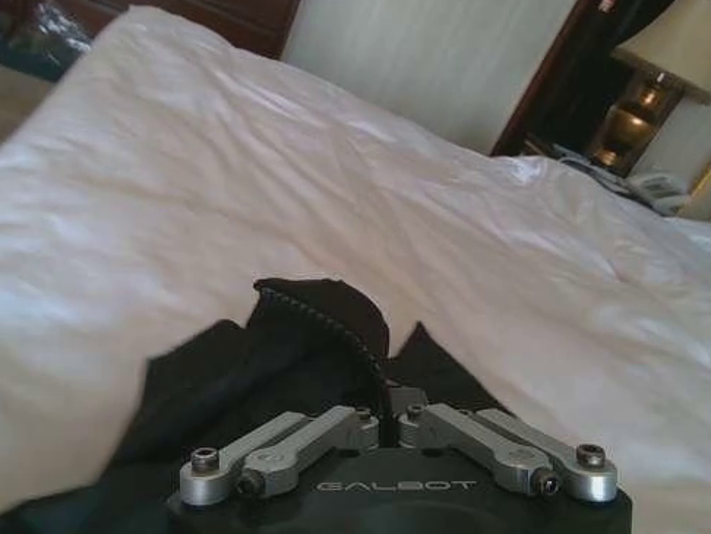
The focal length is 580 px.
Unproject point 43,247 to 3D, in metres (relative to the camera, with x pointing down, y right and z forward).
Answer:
(-0.015, -0.254, 0.464)

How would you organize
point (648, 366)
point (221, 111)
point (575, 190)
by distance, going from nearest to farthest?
1. point (648, 366)
2. point (221, 111)
3. point (575, 190)

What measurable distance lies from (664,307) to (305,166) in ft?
2.27

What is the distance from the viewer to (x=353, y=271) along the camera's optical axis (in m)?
0.65

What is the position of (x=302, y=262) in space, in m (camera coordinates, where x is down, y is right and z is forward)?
(-0.005, -0.056, 0.609)

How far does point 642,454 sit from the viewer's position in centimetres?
61.1

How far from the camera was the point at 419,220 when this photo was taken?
0.91m

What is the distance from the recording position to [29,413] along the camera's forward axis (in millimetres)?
337

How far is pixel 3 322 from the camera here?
38.6 centimetres

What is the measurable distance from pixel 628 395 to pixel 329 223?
1.384 ft

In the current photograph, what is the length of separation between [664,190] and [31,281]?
2.35 meters

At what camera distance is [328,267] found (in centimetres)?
62.5

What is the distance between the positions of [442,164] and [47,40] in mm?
2048

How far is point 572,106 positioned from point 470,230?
9.971 feet

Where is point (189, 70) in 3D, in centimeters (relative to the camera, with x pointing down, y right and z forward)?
(-36.2, -30.7, 105.8)

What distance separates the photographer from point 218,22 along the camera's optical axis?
2.69m

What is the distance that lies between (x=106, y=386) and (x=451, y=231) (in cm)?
65.0

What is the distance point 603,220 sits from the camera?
1351 mm

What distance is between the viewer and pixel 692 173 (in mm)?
2385

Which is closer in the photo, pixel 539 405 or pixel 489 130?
pixel 539 405

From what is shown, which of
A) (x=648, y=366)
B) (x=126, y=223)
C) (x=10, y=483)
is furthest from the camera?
(x=648, y=366)

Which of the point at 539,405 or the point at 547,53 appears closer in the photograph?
the point at 539,405

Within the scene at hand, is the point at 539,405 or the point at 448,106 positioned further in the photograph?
the point at 448,106
